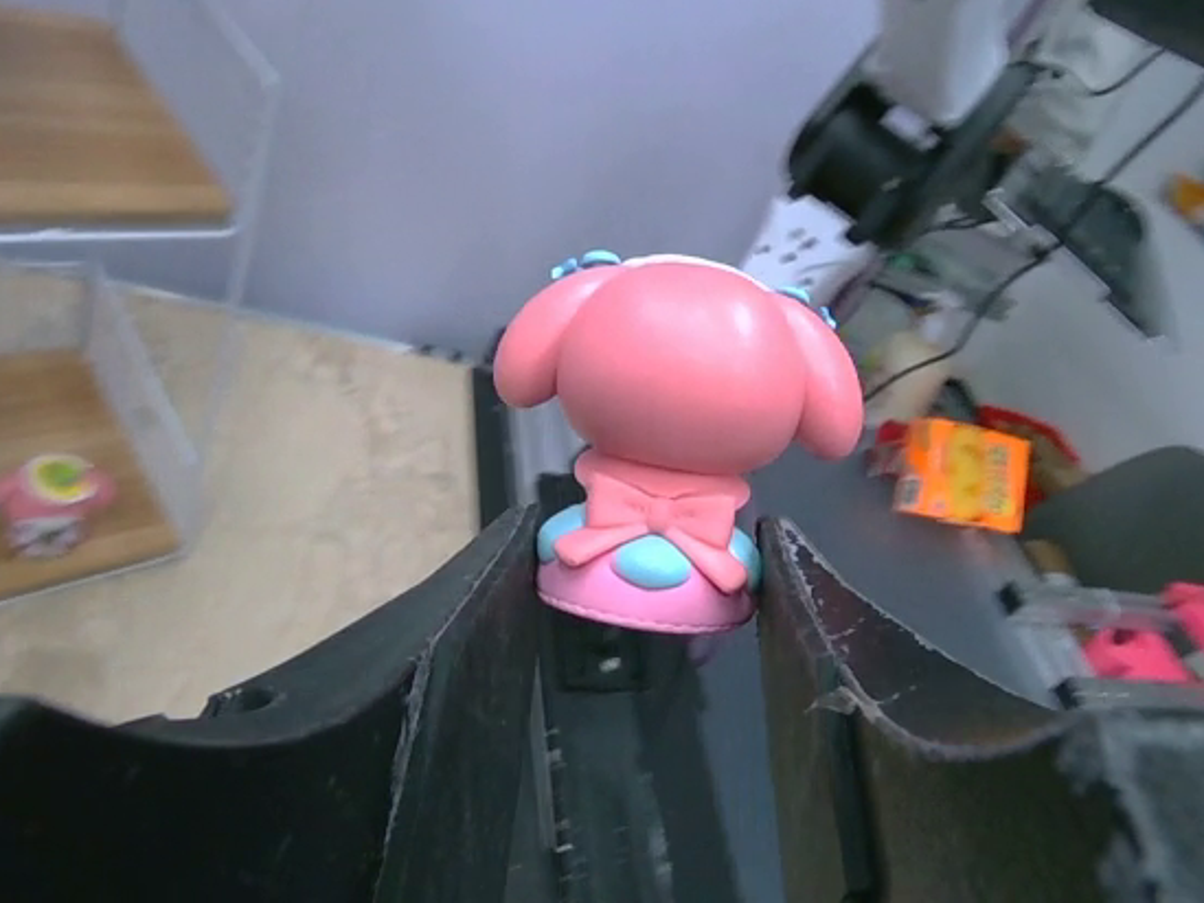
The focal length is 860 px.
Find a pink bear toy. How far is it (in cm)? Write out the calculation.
Position in the image: (689, 371)
Endpoints: (666, 632), (687, 258)
Apparent span = √((687 - 666)² + (632 - 258)²) = 375 px
Actual span ≈ 5.7 cm
Depth = focal length × actual span / apparent span = 860 × 5.7 / 375 = 13.1 cm
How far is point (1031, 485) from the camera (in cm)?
217.6
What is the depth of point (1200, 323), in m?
2.275
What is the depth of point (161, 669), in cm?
47.7
